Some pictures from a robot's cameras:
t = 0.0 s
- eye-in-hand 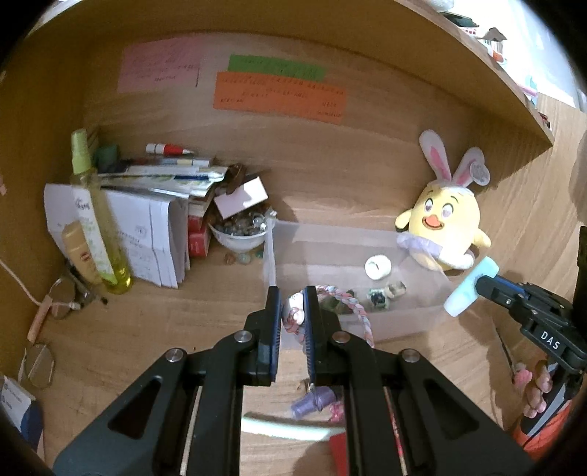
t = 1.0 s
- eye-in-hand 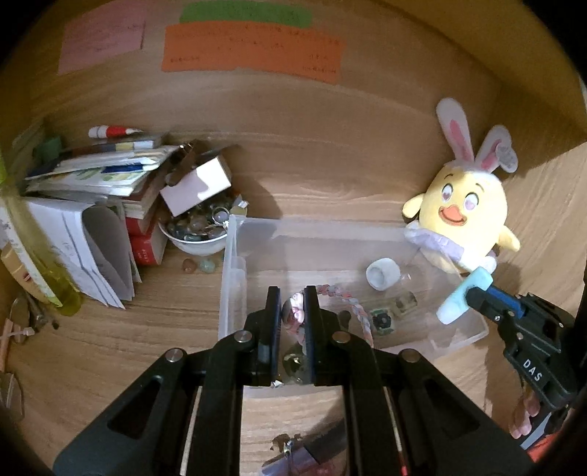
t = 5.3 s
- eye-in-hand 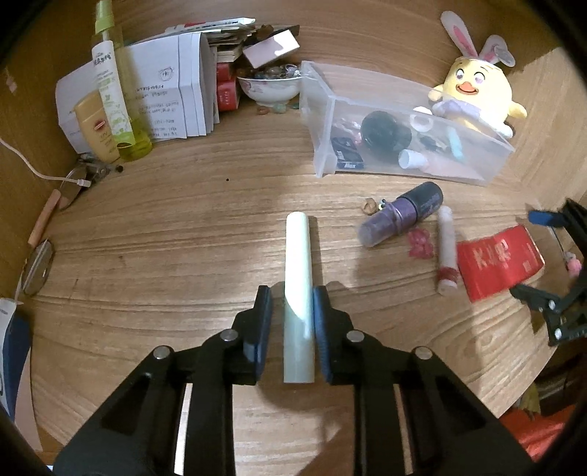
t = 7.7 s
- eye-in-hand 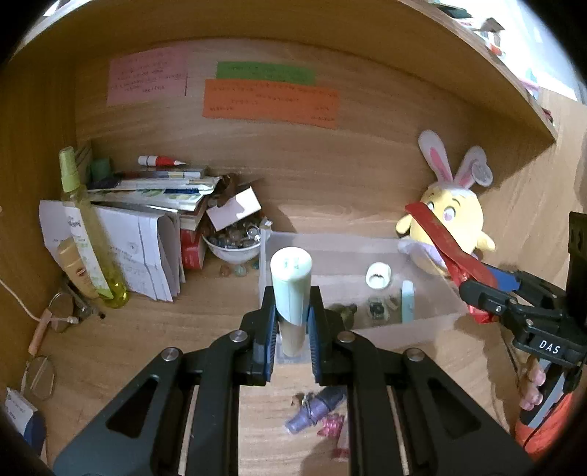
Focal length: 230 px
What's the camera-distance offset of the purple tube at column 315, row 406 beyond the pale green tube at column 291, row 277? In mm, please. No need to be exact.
86mm
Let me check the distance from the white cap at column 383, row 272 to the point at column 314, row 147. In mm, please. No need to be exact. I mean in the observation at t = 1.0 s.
184mm
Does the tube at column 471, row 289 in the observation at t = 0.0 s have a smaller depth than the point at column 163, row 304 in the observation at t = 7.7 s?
yes
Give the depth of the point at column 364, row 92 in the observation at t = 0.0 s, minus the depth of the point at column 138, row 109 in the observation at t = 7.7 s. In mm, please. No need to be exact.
59mm
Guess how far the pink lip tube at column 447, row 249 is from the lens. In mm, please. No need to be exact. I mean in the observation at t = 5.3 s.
144mm
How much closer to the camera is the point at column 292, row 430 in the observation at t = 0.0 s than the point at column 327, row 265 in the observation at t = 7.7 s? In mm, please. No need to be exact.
191mm
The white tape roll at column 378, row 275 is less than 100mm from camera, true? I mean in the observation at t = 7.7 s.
no
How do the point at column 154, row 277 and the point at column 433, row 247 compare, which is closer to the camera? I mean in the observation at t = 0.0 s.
the point at column 154, row 277
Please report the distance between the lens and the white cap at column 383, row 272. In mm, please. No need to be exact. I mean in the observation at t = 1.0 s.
255mm
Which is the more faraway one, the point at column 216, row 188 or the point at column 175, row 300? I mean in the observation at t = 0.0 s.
the point at column 216, row 188
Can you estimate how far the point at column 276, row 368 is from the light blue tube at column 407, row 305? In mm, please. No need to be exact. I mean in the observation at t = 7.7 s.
207mm
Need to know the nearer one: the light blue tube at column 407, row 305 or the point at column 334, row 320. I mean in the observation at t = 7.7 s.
the point at column 334, row 320
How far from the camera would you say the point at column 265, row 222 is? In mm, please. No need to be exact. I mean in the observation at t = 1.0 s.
220mm
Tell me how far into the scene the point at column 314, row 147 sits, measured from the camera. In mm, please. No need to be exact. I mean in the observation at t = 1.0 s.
284mm
